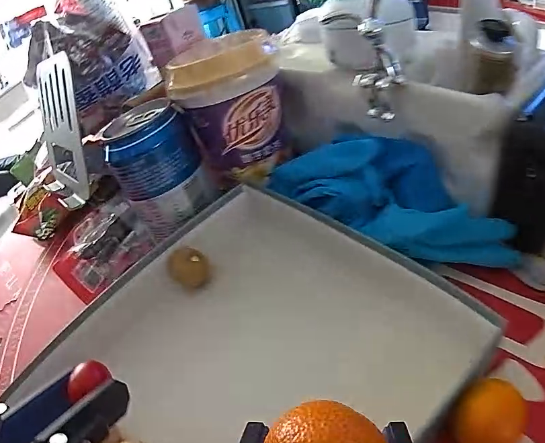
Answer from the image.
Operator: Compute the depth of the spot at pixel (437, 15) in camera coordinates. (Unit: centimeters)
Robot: 142.0 centimeters
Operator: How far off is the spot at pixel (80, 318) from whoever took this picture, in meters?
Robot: 0.255 meters
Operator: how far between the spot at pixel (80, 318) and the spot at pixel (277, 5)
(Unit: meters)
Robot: 2.313 meters
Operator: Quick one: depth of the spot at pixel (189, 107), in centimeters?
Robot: 27.5 centimeters
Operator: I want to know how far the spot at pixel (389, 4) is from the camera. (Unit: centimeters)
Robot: 21.8 centimeters
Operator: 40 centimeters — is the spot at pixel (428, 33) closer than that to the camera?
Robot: yes
